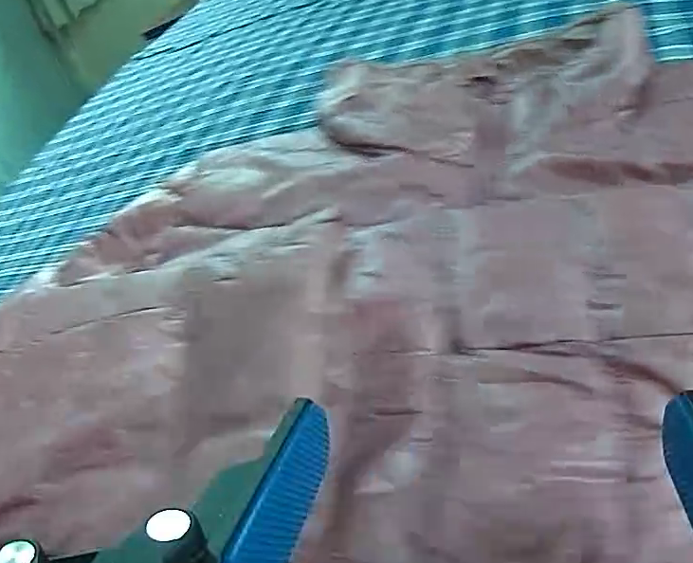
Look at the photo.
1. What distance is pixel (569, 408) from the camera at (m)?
~0.153 meters
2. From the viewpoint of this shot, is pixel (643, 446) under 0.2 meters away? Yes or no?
yes
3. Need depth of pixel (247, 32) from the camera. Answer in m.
~0.715 meters
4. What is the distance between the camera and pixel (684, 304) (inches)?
~6.4 inches
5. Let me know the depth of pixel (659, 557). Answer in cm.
~11.9 centimeters
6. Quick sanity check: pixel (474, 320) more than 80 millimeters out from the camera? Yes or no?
yes
